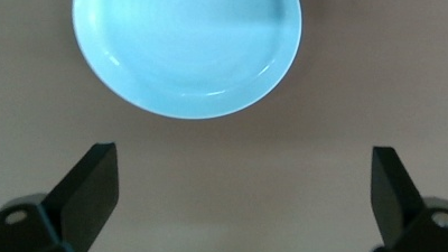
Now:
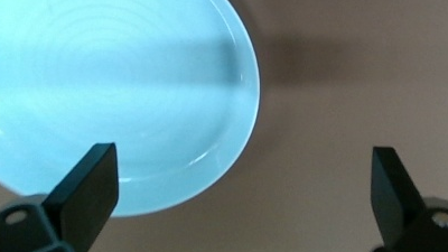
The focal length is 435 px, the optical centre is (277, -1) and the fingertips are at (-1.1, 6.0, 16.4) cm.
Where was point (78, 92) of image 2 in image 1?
[171, 31]
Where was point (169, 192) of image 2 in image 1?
[234, 102]
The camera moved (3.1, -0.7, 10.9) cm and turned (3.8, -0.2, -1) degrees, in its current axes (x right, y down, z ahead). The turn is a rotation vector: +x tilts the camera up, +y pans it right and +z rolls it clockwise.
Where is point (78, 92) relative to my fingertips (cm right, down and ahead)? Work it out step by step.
Same point in image 1: (171, 31)
Lens distortion: small
Corrected for the turn = (171, 31) rotated by (-3.8, 0.2, 1) degrees = (171, 58)
Disparity in x = 171 - 78 = 93 px
Pixels from centre = 171 - 277 = -106 px
Depth = (focal length * move right - pixels from centre * move ahead) / disparity = (435 * 3.1 - (-106) * 10.9) / 93 = (1348.5 - (-1155.4)) / 93 = 2503.9 / 93 = 26.9 cm
Right of the camera = (x - centre x) * depth / focal length = (78 - 277) * 26.9 / 435 = -12.3 cm
Down from the camera = (y - centre y) * depth / focal length = (92 - (-1)) * 26.9 / 435 = 5.8 cm
Offset = (right, down, depth) - fingertips = (-12.3, 5.8, 26.9) - (-1.1, 6.0, 16.4) = (-11.2, -0.2, 10.5) cm
Between the fingers? no
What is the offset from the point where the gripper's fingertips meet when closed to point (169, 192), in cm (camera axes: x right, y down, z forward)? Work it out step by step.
Same point in image 1: (234, 102)
Lens distortion: small
Corrected for the turn = (234, 102) rotated by (-3.8, 0.2, 1) degrees = (233, 132)
Disparity in x = 233 - 169 = 64 px
Pixels from centre = 233 - 277 = -44 px
Depth = (focal length * move right - pixels from centre * move ahead) / disparity = (435 * 3.1 - (-44) * 10.9) / 64 = (1348.5 - (-479.6)) / 64 = 1828.1 / 64 = 28.6 cm
Right of the camera = (x - centre x) * depth / focal length = (169 - 277) * 28.6 / 435 = -7.1 cm
Down from the camera = (y - centre y) * depth / focal length = (192 - (-1)) * 28.6 / 435 = 12.7 cm
Offset = (right, down, depth) - fingertips = (-7.1, 12.7, 28.6) - (-1.1, 6.0, 16.4) = (-6.0, 6.7, 12.2) cm
Between the fingers? no
